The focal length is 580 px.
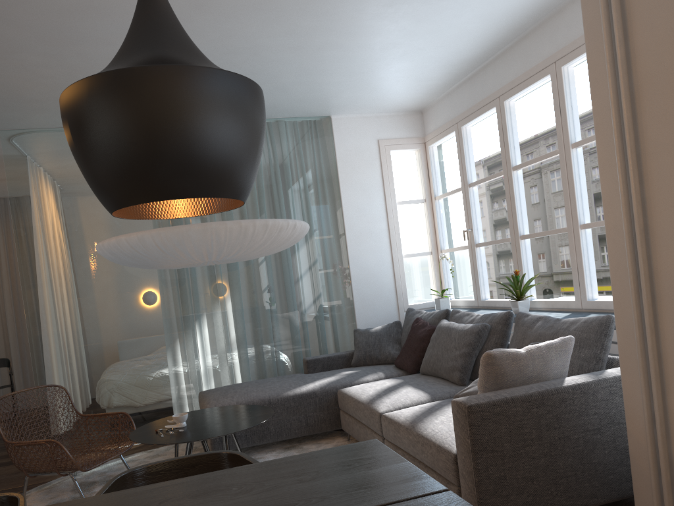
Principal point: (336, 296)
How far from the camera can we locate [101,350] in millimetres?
5024

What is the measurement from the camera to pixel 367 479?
1574 mm

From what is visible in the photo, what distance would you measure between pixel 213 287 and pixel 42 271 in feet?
4.66

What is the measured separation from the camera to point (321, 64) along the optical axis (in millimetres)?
4248

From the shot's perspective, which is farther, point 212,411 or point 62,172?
point 62,172

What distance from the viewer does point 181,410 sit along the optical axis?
17.1 feet

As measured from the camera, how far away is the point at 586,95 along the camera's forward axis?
25.2 meters

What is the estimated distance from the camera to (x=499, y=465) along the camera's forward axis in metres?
2.42

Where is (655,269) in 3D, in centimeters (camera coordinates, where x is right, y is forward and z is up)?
(114, 208, 10)

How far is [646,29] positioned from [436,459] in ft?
6.27

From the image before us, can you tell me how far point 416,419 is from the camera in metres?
3.14

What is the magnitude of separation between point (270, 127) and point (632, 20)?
3.82 meters

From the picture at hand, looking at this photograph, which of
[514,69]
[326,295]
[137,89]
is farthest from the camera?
[326,295]

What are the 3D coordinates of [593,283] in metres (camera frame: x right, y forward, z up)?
(14.55, 33.02, 0.75)

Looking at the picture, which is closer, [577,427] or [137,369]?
[577,427]

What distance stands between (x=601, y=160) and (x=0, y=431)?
380cm

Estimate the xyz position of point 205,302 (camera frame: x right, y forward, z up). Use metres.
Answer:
(-1.19, 5.26, -0.05)

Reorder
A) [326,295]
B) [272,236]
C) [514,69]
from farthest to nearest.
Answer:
[326,295], [514,69], [272,236]

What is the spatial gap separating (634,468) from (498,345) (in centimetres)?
151

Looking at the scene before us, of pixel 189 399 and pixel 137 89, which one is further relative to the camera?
pixel 189 399

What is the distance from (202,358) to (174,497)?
3714mm

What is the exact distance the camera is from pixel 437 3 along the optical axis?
11.4ft

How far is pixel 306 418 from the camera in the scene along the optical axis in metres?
4.33
